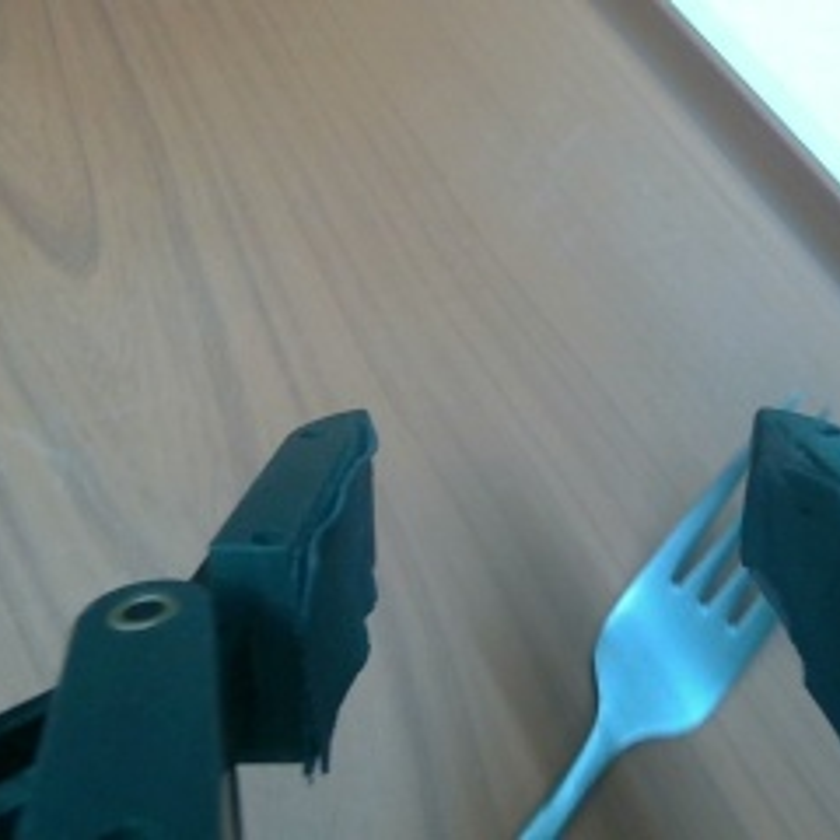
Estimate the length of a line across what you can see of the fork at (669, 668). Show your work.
True size ≈ 2.3 cm
Opposite edges: (607, 621), (716, 703)
Apparent size = √((716 - 607)² + (703 - 621)²) = 136 px
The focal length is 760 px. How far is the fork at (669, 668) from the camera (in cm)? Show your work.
Distance from the camera = focal length · true size / apparent size = 760 · 2.3 / 136 = 12.9 cm
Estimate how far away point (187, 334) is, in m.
0.169
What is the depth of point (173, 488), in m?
0.155
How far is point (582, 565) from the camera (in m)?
0.145
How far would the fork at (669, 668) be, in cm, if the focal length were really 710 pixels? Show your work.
Distance from the camera = focal length · true size / apparent size = 710 · 2.3 / 136 = 12.0 cm
